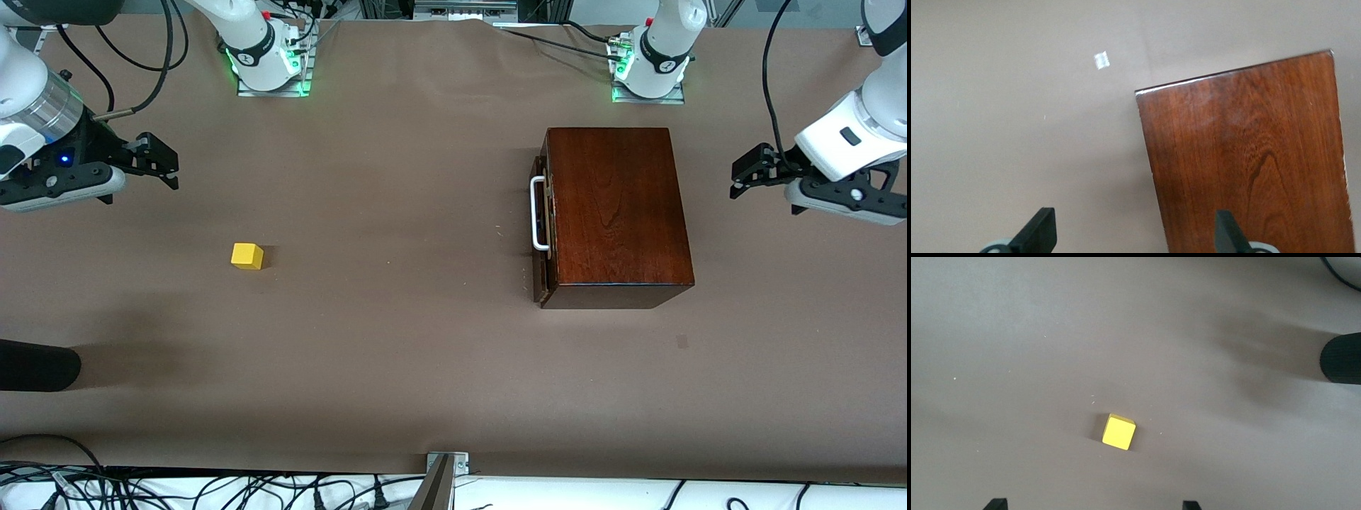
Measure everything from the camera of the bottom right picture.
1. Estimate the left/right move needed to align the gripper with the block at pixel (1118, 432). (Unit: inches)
Right: 0.7 in.
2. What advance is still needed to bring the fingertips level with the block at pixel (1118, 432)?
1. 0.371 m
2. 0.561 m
1
